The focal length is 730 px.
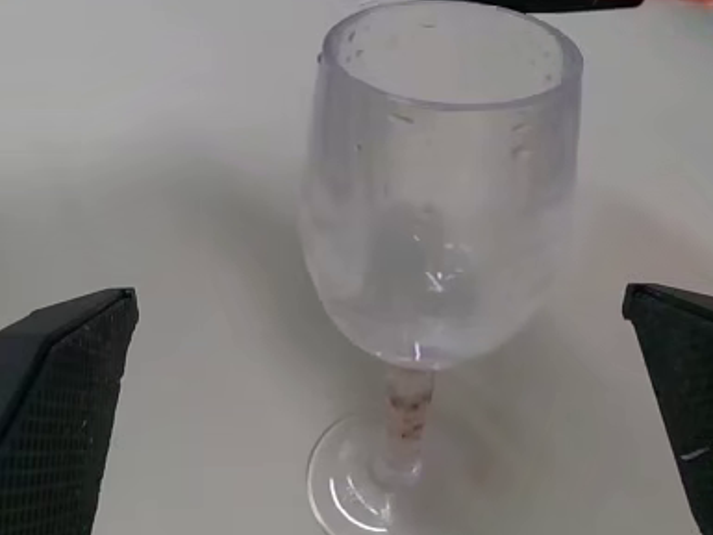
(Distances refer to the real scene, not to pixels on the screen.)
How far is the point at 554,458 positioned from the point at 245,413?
0.121 metres

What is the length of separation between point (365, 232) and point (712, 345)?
0.105m

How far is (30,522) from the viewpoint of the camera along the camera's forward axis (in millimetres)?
67

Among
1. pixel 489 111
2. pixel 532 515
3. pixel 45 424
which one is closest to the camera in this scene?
pixel 45 424

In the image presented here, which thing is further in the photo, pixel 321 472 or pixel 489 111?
pixel 321 472

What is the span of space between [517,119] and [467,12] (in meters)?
0.037

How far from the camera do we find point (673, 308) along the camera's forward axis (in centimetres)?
9.8

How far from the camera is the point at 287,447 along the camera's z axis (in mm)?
284

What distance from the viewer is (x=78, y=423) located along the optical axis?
80mm

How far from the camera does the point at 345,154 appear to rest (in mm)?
175

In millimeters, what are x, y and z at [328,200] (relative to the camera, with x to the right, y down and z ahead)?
(-7, -17, 185)

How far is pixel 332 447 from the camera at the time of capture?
0.935 ft

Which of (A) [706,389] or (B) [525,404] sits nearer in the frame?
(A) [706,389]

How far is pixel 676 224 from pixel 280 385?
0.235 m

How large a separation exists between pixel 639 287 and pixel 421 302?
0.283 ft

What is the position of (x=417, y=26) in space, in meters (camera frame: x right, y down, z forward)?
(0.015, -0.060, 0.182)

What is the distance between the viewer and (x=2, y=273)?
34.7 cm

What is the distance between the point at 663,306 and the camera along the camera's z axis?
0.327 ft

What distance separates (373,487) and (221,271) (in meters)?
0.135

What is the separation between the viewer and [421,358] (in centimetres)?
20.6

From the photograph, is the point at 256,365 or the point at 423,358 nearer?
the point at 423,358

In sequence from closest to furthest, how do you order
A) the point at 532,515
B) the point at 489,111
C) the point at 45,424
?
the point at 45,424, the point at 489,111, the point at 532,515

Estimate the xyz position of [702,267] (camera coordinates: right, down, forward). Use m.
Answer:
(0.172, 0.000, 0.375)
